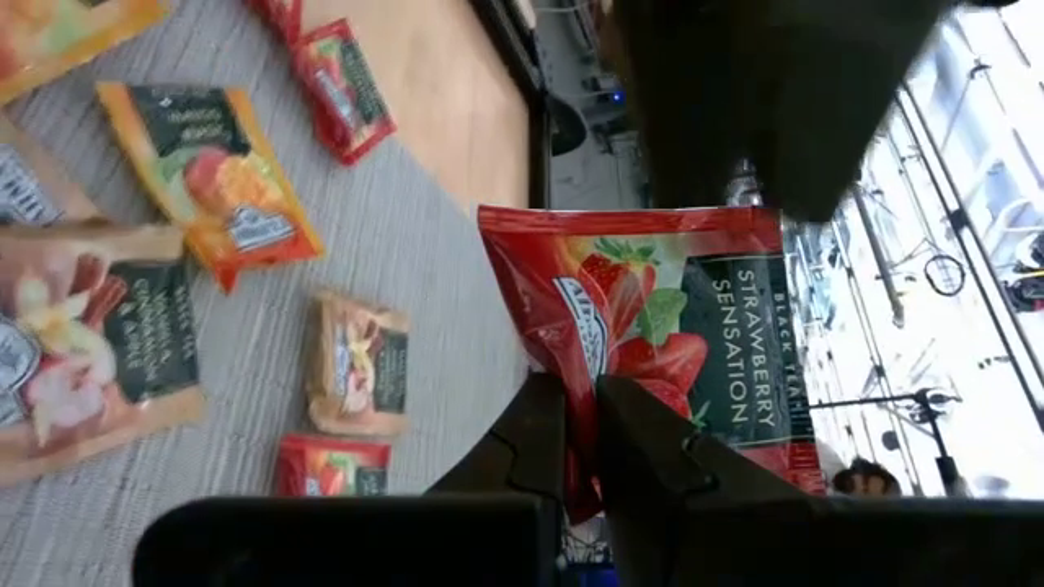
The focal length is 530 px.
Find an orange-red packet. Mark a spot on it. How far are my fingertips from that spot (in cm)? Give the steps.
Where the fingertips would meet: pixel (576, 386), depth ≈ 10.9 cm
Orange-red packet: pixel (198, 147), depth ≈ 19.0 cm
Forward = object depth - fingertip depth = 19.0 - 10.9 = 8.1 cm
Right of the fingertips ≈ -12.9 cm
Down from the fingertips ≈ -7.2 cm
Distance = √(forward² + right² + down²) = √(8.1² + (-12.9)² + (-7.2)²) = 16.8 cm
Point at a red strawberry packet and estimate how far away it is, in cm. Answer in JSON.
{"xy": [646, 295], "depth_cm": 11.5}
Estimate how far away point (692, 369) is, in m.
0.114
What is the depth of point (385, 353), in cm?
27.4
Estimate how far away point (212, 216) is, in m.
0.188
